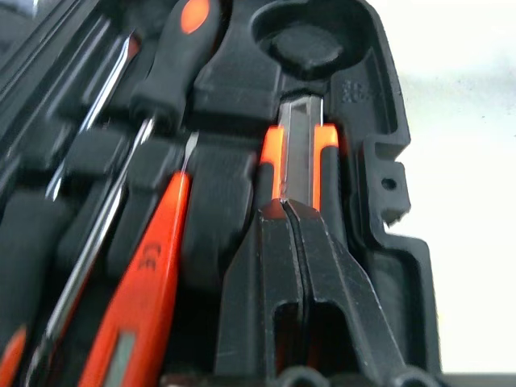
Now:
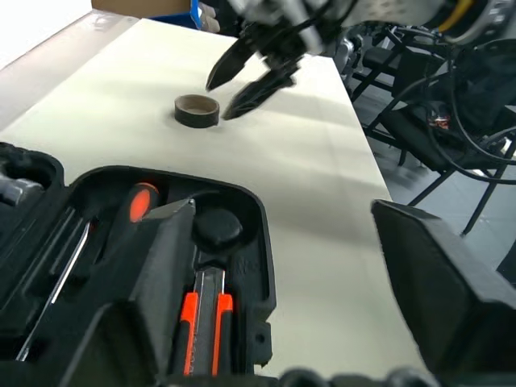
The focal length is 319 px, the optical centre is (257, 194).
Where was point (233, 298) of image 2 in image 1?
[338, 133]
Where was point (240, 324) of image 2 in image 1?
[354, 165]
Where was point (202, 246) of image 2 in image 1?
[286, 71]
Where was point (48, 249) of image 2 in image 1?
[77, 67]
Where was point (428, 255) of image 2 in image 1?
on the gripper
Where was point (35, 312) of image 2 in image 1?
[64, 140]
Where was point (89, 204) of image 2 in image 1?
[128, 19]
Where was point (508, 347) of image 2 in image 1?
on the gripper
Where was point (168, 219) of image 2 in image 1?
on the gripper
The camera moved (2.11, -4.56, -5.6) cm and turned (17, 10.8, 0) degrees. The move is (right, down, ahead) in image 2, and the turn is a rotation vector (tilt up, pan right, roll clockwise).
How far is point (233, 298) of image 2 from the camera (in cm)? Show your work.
Same point in image 1: (338, 133)
Lens distortion: small
Without the rotation = (338, 133) rotated by (-17, -10.8, 0) degrees = (275, 229)
Disparity in y = 229 - 298 = -69 px
Pixels from centre = 229 - 194 = 35 px
Depth = (focal length * move down - pixels from centre * move ahead) / disparity = (319 * (-4.56) - 35 * (-5.6)) / (-69) = (-1454.64 - (-196)) / (-69) = -1258.64 / (-69) = 18.2 cm
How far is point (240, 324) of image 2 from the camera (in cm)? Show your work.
Same point in image 1: (354, 165)
Lens distortion: small
Without the rotation = (354, 165) rotated by (-17, -10.8, 0) degrees = (292, 260)
Disparity in y = 260 - 324 = -64 px
Pixels from centre = 260 - 194 = 66 px
Depth = (focal length * move down - pixels from centre * move ahead) / disparity = (319 * (-4.56) - 66 * (-5.6)) / (-64) = (-1454.64 - (-369.6)) / (-64) = -1085.04 / (-64) = 17.0 cm
